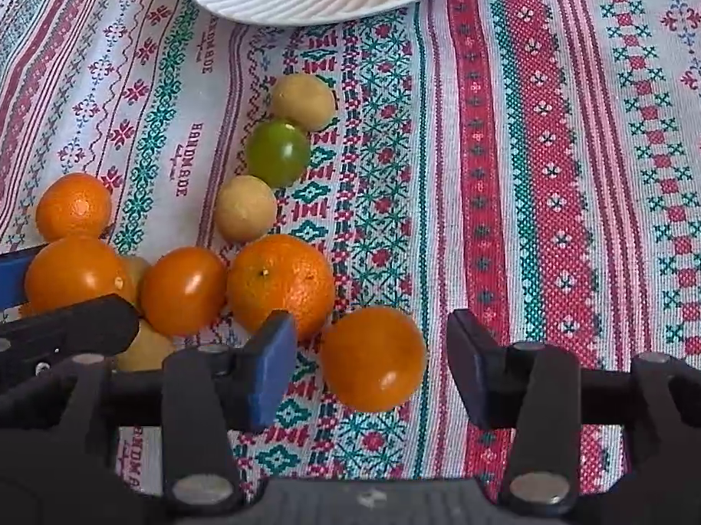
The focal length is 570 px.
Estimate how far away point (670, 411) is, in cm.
6.9
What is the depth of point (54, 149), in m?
0.288
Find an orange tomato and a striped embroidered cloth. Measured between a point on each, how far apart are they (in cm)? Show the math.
Orange tomato: at (184, 284), depth: about 20.0 cm
Striped embroidered cloth: at (614, 146), depth: about 19.7 cm
Offset across the image: about 16.6 cm
Depth offset = 20.0 - 19.7 = 0.3 cm
Distance = sqrt(offset across the image^2 + depth offset^2) = sqrt(16.6^2 + 0.3^2) = 16.6 cm
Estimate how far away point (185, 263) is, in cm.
20.4
